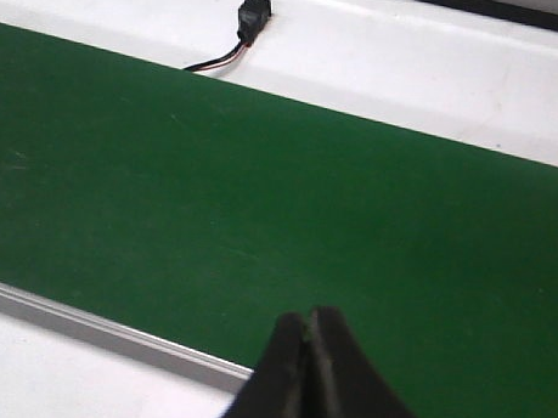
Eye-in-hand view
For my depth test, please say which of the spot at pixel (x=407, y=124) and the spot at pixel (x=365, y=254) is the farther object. the spot at pixel (x=407, y=124)
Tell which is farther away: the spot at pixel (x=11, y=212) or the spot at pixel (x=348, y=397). the spot at pixel (x=11, y=212)
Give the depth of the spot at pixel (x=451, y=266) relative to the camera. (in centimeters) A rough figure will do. 27 centimetres
